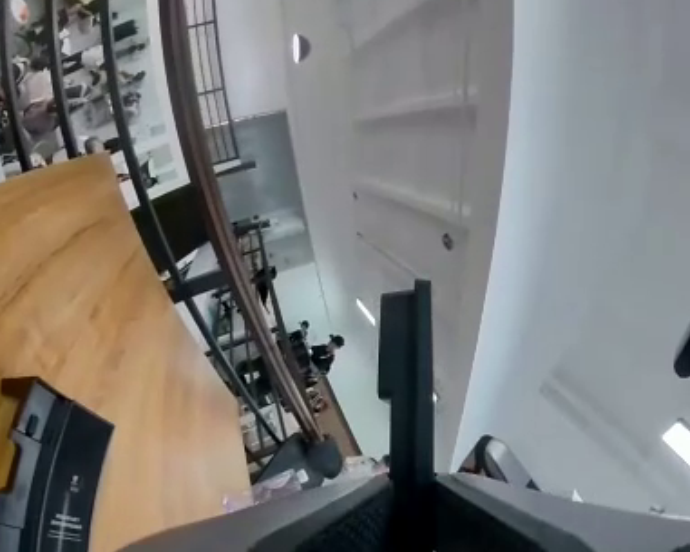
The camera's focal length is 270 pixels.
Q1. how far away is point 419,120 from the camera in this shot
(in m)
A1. about 4.00 metres

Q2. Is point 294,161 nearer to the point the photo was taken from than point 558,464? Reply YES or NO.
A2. NO

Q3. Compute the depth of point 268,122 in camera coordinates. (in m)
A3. about 5.85 metres

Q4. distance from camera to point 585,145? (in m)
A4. about 1.21 metres

